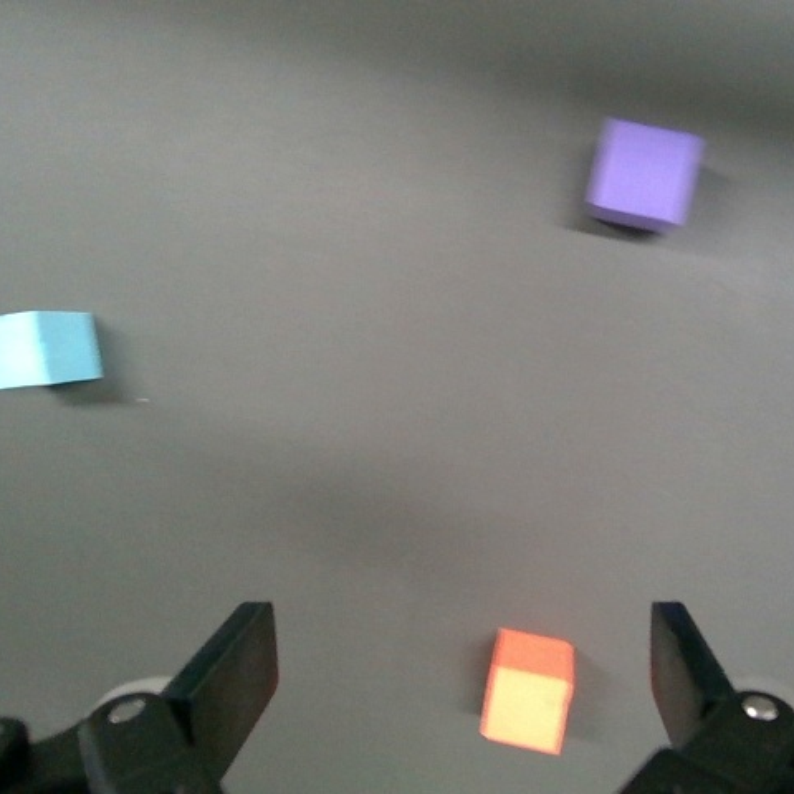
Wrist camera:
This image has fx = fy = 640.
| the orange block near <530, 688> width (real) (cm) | 7 |
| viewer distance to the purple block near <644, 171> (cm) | 45 |
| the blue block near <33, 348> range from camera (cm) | 51 |
